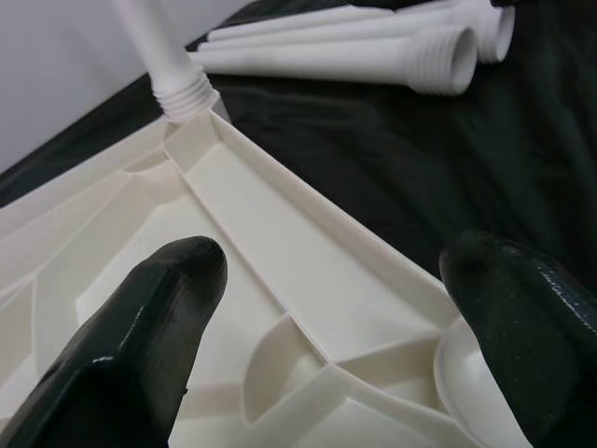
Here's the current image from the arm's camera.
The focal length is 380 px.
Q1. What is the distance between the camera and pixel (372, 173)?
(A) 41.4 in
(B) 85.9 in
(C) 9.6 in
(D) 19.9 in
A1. C

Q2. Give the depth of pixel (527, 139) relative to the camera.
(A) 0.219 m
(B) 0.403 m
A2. A

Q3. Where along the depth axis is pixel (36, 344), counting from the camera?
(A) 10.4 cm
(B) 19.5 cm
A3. B

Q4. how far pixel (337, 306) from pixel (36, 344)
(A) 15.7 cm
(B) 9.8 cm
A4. A

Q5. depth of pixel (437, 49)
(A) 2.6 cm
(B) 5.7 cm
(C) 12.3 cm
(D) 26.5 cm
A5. D

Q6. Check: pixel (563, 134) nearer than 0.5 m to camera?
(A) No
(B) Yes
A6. B

